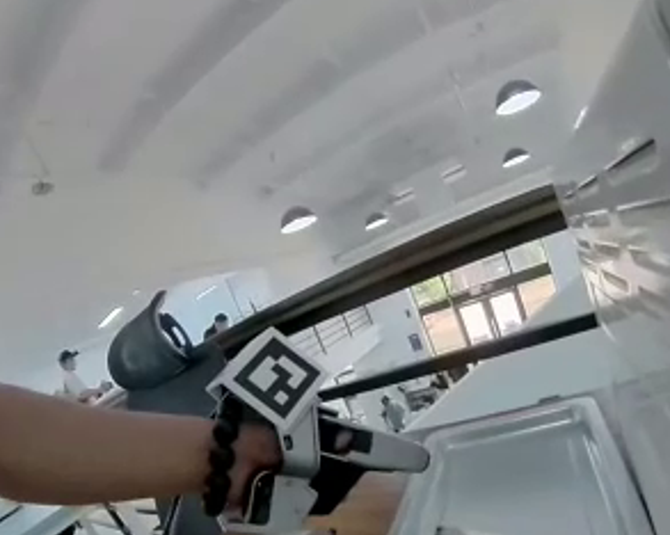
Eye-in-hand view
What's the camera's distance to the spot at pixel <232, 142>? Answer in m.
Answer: 4.71
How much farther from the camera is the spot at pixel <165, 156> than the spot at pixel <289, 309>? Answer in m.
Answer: 3.61
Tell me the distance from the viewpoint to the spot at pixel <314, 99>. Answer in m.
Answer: 4.48
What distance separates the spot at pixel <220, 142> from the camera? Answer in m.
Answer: 4.62
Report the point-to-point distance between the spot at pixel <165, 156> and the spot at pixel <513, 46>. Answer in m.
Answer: 4.71
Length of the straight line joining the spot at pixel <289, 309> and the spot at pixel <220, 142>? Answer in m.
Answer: 4.50
